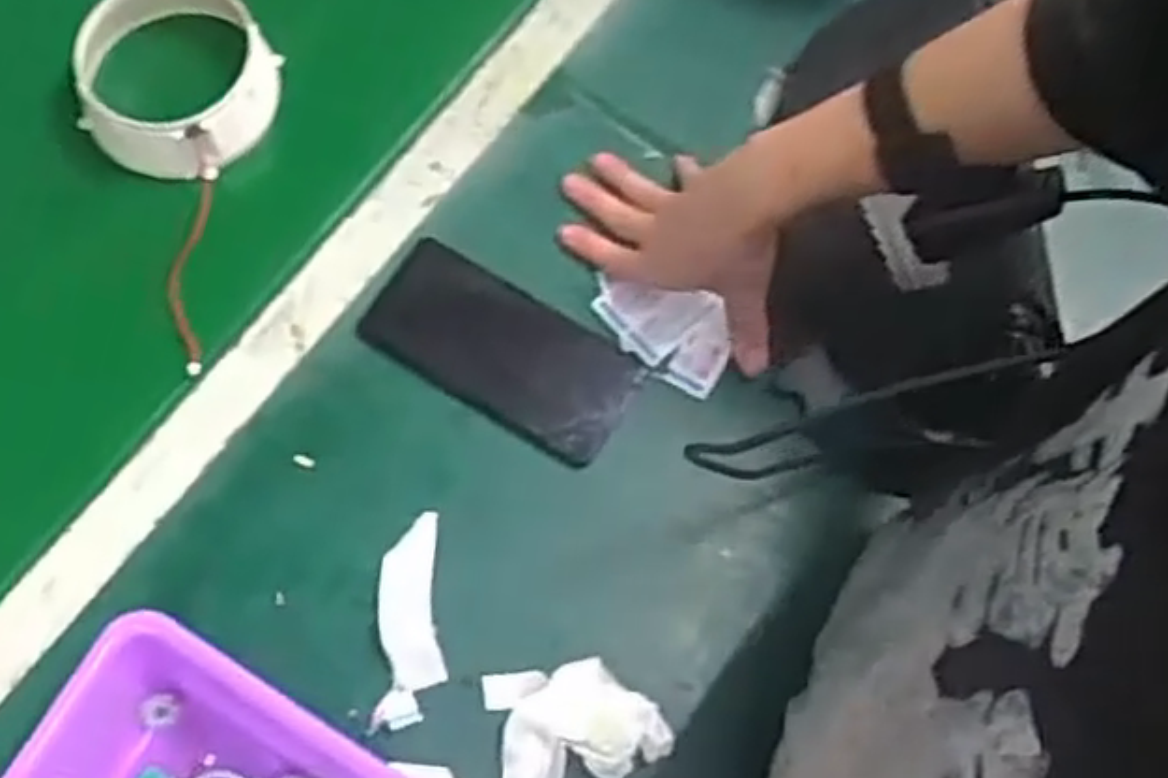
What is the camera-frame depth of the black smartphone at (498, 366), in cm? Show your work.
Opposite edges: (387, 281), (621, 420)
True size parallel to the image plane ≈ 16.2 cm
Size in the image = √((621 - 387)² + (420 - 281)²) = 272 px
Focal length ≈ 1220 px
Distance = focal length × true size / size in the image = 1220 × 16.2 / 272 = 72.7 cm
